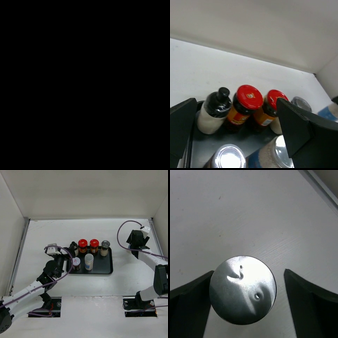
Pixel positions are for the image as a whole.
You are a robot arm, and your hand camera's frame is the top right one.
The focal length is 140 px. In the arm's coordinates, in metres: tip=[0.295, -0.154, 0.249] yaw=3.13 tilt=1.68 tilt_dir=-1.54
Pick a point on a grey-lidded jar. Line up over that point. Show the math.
Grey-lidded jar: pixel (301, 104)
Going straight down, the gripper lands at: (194, 163)
Offset right in the picture ≈ 0.231 m
Offset up in the picture ≈ 0.138 m
Picture right, in the arm's axes = (cos(yaw), sin(yaw)) = (cos(3.13), sin(3.13)) = (-1.000, 0.012)
Picture up, in the arm's axes = (-sin(yaw), cos(yaw)) = (-0.012, -1.000)
Move = offset right * picture right + offset up * picture up = 0.231 * (-1.000, 0.012) + 0.138 * (-0.012, -1.000) = (-0.233, -0.135) m
Target = tip + move = (0.295, -0.154) + (-0.233, -0.135) = (0.062, -0.289) m
Length of the move = sqrt((-0.233)^2 + (-0.135)^2) = 0.269 m
Already lined up (within 0.02 m)? 0.269 >= 0.02, so no
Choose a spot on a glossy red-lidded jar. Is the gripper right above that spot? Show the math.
Glossy red-lidded jar: pixel (249, 97)
Going straight down, the gripper lands at: (194, 163)
Offset right in the picture ≈ 0.071 m
Offset up in the picture ≈ 0.107 m
Picture right, in the arm's axes = (cos(yaw), sin(yaw)) = (cos(3.13), sin(3.13)) = (-1.000, 0.012)
Picture up, in the arm's axes = (-sin(yaw), cos(yaw)) = (-0.012, -1.000)
Move = offset right * picture right + offset up * picture up = 0.071 * (-1.000, 0.012) + 0.107 * (-0.012, -1.000) = (-0.072, -0.106) m
Target = tip + move = (0.295, -0.154) + (-0.072, -0.106) = (0.223, -0.260) m
Length of the move = sqrt((-0.072)^2 + (-0.106)^2) = 0.128 m
Lined up (within 0.02 m)? 0.128 >= 0.02, so no
